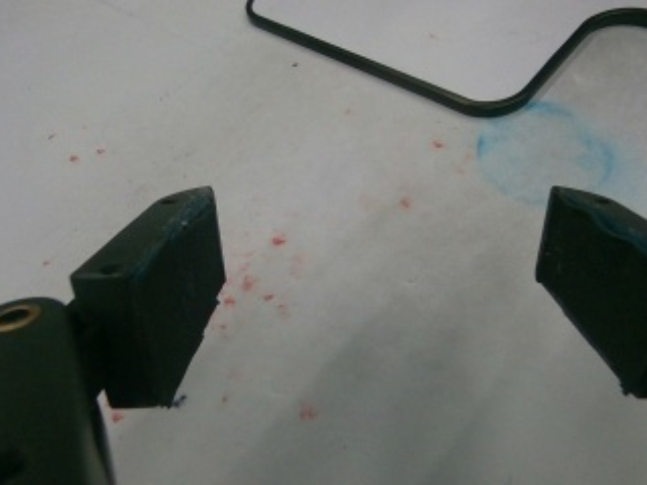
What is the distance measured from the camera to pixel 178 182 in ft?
0.59

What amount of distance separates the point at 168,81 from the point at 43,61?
8.9 cm

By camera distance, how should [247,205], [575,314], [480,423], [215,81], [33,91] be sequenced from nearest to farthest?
1. [575,314]
2. [480,423]
3. [247,205]
4. [215,81]
5. [33,91]

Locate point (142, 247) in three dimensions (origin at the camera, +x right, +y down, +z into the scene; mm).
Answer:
(-32, 1, 81)

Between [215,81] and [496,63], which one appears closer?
[496,63]

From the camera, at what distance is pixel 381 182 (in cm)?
15.8

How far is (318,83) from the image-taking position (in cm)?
19.4

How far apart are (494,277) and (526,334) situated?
19 mm

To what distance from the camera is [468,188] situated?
0.15 metres

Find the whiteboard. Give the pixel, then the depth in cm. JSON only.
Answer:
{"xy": [494, 93], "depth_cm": 16.5}

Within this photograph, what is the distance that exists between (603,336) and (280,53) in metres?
0.19

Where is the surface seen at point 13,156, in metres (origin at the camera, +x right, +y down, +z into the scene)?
(-0.141, -0.039, 0.211)

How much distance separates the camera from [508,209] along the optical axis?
14.1 cm

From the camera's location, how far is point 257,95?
19.8 centimetres

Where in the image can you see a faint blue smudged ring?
(546, 152)

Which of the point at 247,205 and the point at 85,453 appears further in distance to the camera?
the point at 247,205

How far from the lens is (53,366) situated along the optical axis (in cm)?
6.3

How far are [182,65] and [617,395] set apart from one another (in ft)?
0.74

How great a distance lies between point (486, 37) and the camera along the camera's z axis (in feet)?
0.60

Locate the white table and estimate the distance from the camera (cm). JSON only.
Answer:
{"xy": [59, 91], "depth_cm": 23.3}
